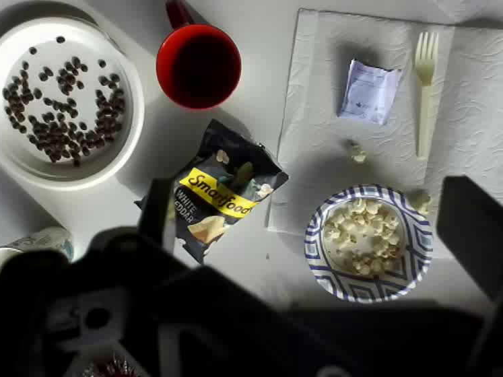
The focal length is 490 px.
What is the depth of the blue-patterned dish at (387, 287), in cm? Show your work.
True size ≈ 14.6 cm
Edges: (304, 244), (431, 244)
Size in the image = 431 - 304 = 127 px
Distance = focal length × true size / size in the image = 490 × 14.6 / 127 = 56.3 cm
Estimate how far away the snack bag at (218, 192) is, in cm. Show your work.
True size ≈ 9.1 cm
Edges: (189, 162), (243, 217)
Size in the image = √((243 - 189)² + (217 - 162)²) = 77 px
Distance = focal length × true size / size in the image = 490 × 9.1 / 77 = 57.9 cm
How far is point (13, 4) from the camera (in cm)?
62.8
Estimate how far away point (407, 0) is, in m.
0.570
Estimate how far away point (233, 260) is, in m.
0.643
